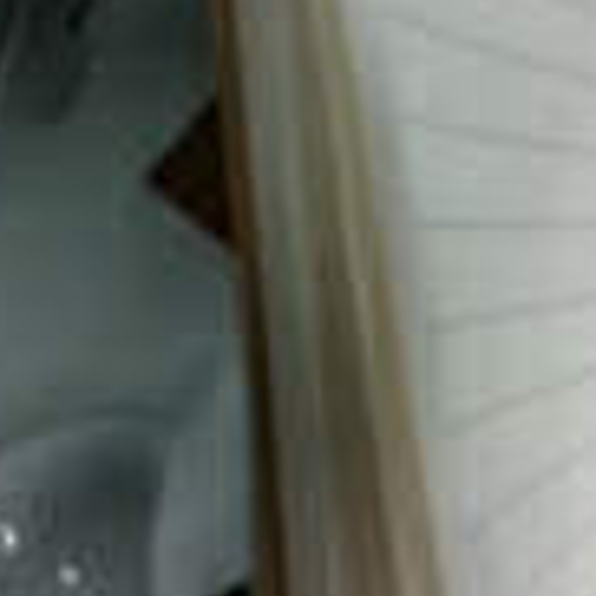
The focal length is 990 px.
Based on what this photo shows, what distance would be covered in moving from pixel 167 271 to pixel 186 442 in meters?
0.10

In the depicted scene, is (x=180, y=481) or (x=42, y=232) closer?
(x=42, y=232)

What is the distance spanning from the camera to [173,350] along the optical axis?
35.1 centimetres

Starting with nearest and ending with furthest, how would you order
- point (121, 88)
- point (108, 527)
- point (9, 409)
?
point (121, 88), point (9, 409), point (108, 527)

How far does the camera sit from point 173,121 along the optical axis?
0.28 meters

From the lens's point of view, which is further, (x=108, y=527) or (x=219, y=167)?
(x=108, y=527)

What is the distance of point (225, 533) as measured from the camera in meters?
0.48

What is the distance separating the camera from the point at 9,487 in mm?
328

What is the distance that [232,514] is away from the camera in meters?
0.47

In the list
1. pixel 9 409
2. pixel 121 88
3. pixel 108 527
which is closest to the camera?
pixel 121 88

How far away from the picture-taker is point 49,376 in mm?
313

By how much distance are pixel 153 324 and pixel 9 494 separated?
73 mm

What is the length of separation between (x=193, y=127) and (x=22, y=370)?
0.294 ft

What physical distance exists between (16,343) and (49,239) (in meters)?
0.04

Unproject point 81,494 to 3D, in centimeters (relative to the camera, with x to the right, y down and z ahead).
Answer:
(-7.7, 7.0, 35.4)

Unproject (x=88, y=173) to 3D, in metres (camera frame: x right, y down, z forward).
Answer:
(-0.056, -0.033, 0.271)

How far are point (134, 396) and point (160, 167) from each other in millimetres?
100

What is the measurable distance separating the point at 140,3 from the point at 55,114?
34 millimetres

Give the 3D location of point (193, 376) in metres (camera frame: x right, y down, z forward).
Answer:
(-0.039, 0.029, 0.370)

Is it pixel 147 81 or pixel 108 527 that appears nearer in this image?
pixel 147 81

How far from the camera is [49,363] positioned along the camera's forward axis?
309 millimetres

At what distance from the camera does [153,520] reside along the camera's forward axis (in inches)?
15.25

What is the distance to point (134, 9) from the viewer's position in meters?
0.25
